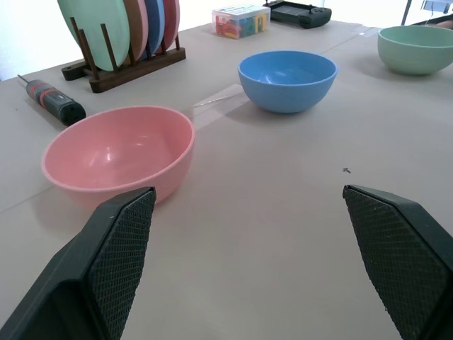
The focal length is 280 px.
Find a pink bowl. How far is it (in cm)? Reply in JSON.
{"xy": [119, 154], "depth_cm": 31.0}
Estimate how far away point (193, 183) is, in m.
0.276
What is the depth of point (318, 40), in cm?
63.2
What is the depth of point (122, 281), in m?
0.072
